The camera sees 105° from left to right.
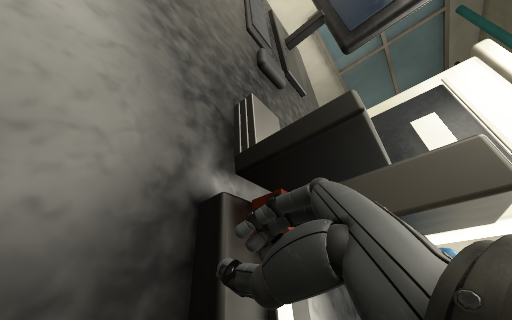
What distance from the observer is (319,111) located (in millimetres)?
253

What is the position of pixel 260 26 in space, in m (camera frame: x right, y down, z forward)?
(0.023, -0.689, 1.022)

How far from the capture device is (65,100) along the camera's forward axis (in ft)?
0.741

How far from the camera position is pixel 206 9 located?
650 mm

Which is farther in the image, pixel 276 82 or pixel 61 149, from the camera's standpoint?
pixel 276 82

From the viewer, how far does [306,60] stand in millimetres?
3501

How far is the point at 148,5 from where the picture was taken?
41.7 centimetres

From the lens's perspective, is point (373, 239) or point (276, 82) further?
point (276, 82)

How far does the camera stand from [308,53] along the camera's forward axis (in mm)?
3400

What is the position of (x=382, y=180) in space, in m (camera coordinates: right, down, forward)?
(0.124, 0.020, 0.193)

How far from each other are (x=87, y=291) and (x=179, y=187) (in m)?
0.146

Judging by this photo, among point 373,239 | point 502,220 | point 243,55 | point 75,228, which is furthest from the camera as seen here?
point 502,220

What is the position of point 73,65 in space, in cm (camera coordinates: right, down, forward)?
(-22.9, -11.8, 24.8)

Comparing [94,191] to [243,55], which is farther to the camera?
[243,55]

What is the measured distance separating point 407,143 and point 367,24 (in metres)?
1.658

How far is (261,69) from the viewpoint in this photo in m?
0.824

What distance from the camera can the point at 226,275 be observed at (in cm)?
11.1

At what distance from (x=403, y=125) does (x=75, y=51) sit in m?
2.764

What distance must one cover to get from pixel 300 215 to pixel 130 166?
0.736 ft

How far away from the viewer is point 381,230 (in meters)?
0.064

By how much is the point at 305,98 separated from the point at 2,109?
138.9 centimetres

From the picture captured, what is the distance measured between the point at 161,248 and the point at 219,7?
86.1 cm

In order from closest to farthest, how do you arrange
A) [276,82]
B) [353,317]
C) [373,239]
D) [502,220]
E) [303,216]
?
[373,239], [303,216], [353,317], [276,82], [502,220]
